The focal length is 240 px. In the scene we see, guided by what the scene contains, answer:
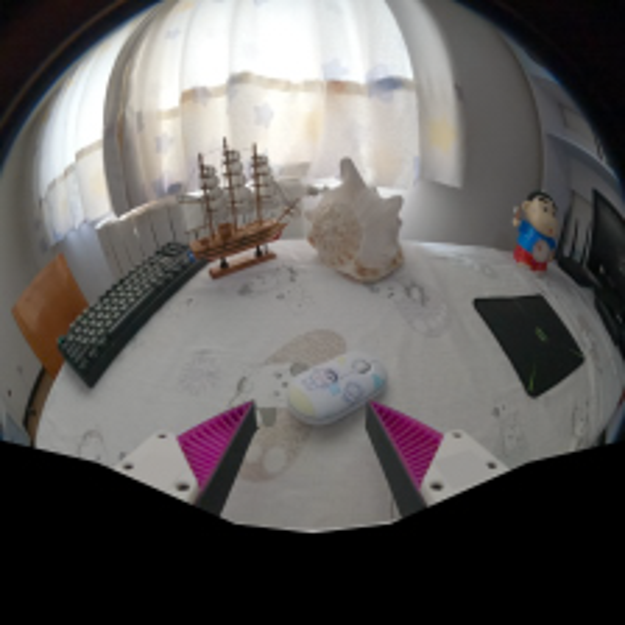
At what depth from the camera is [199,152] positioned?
527mm

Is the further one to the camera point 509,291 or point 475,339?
point 509,291

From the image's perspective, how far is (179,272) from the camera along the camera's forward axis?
1.280 ft

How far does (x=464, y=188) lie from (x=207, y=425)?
883 millimetres

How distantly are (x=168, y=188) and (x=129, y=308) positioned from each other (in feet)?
1.928

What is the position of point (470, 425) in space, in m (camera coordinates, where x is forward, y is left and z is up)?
(0.189, -0.160, -0.116)

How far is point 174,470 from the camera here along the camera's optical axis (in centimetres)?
6.7

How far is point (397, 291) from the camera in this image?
14.55 inches

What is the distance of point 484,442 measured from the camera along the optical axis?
0.556 ft

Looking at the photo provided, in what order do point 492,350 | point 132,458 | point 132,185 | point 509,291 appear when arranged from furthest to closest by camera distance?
point 132,185 > point 509,291 > point 492,350 > point 132,458

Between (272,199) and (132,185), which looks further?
(132,185)

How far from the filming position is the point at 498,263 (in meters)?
0.453

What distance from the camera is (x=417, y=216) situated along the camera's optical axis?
701 mm

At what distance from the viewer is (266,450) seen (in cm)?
18.7

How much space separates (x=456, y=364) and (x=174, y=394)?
0.327 m

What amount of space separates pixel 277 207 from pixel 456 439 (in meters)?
0.440

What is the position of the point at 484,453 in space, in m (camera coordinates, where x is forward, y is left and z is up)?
(0.070, -0.074, -0.061)

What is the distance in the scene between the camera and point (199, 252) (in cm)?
36.2

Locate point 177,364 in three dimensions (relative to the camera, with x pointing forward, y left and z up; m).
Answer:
(0.261, 0.166, -0.065)

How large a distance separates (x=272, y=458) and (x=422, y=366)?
188mm

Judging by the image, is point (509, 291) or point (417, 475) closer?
point (417, 475)

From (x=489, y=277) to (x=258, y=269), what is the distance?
1.535 ft

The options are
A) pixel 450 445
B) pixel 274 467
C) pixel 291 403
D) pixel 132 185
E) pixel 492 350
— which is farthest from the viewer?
pixel 132 185
